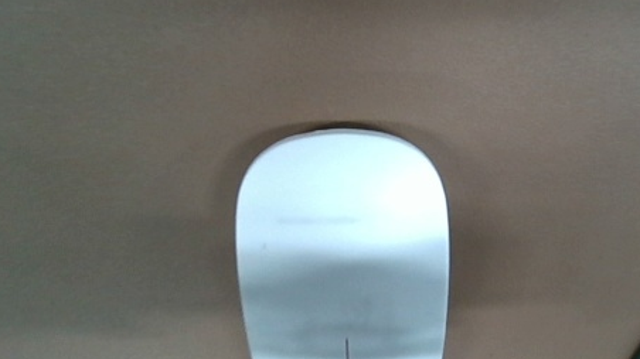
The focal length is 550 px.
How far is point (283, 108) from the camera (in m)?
0.149
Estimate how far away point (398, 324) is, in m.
0.167
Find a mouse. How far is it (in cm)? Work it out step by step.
Location: (341, 272)
Endpoints: (238, 274), (449, 274)
Apparent span = 449 − 238 = 211 px
Real span ≈ 6.1 cm
Distance from the camera = focal length × real span / apparent span = 550 × 6.1 / 211 = 15.9 cm
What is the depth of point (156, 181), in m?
0.158
